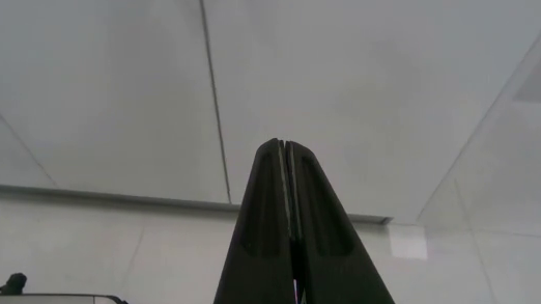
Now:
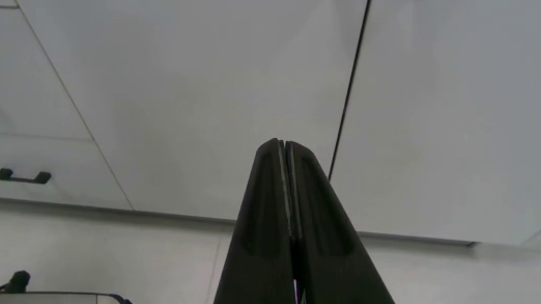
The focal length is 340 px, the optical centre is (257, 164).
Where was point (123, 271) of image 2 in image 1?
[50, 247]
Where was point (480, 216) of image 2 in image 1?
[374, 191]
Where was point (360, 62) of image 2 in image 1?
[209, 38]
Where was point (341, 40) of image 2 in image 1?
[186, 17]
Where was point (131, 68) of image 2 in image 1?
[11, 47]
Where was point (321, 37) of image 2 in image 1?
[168, 14]
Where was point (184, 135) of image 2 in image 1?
[79, 112]
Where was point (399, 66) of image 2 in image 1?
[245, 41]
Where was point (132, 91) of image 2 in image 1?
[19, 69]
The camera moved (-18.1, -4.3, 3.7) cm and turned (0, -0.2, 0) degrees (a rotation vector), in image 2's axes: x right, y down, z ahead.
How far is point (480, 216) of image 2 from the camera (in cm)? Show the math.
Match in image 1: (374, 191)
Lens distortion: small
Without the rotation = (374, 191) rotated by (0, 0.2, 0) degrees = (375, 191)
Disparity in x = 375 - 480 = -105 px
Pixels from centre = 375 - 257 = 118 px
Depth = (focal length * move right - pixels from centre * move ahead) / disparity = (340 * (-18.1) - 118 * 3.7) / (-105) = (-6154 - 436.6) / (-105) = -6590.6 / (-105) = 62.8 cm
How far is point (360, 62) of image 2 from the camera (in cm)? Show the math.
Match in image 1: (209, 38)
Lens distortion: small
Without the rotation = (209, 38) rotated by (0, 0.2, 0) degrees = (210, 38)
Disparity in x = 210 - 360 = -150 px
Pixels from centre = 210 - 257 = -47 px
Depth = (focal length * move right - pixels from centre * move ahead) / disparity = (340 * (-18.1) - (-47) * 3.7) / (-150) = (-6154 - (-173.9)) / (-150) = -5980.1 / (-150) = 39.9 cm
